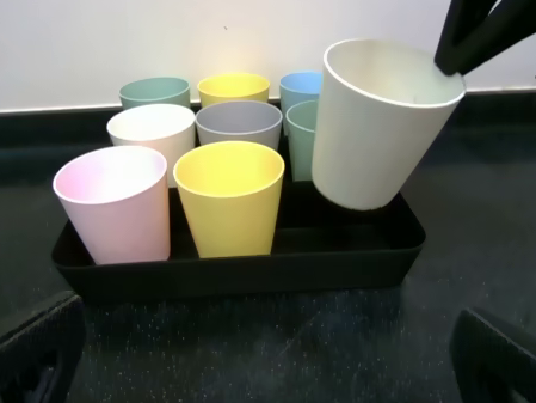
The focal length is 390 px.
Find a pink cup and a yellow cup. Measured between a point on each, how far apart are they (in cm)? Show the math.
Pink cup: at (109, 184), depth: about 29.9 cm
Yellow cup: at (228, 172), depth: about 30.2 cm
Gap in the image plane: about 9.3 cm
Depth gap = 30.2 - 29.9 = 0.3 cm
Distance = sqrt(gap in the image plane^2 + depth gap^2) = sqrt(9.3^2 + 0.3^2) = 9.3 cm
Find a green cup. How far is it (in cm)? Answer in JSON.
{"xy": [302, 113], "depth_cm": 37.4}
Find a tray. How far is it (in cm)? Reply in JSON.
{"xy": [319, 255], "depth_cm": 26.2}
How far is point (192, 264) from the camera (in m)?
0.264
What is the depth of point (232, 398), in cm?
22.6
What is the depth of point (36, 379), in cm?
8.0
